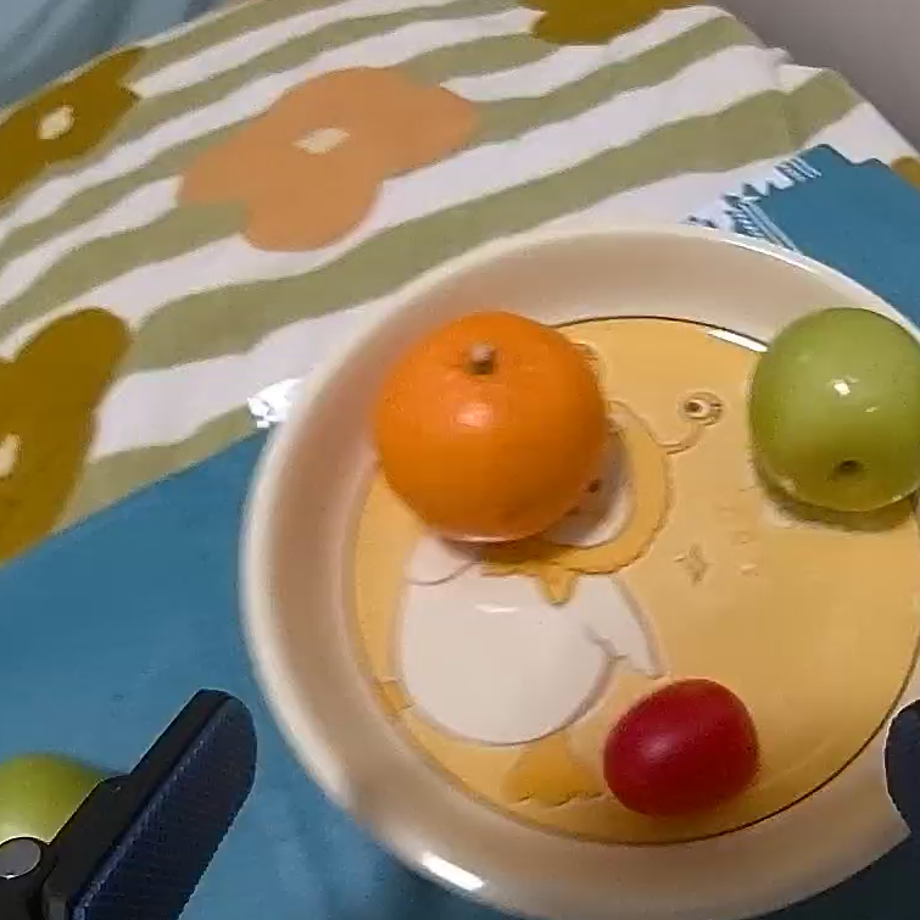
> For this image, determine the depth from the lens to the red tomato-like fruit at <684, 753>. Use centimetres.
Roughly 14.6 cm from the viewpoint.
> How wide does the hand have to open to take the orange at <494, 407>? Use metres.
0.057 m
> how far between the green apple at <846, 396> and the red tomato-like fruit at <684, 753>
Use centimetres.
approx 9.1 cm
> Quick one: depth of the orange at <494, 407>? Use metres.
0.172 m from the camera.
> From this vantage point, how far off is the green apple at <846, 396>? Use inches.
Its depth is about 6.8 in.
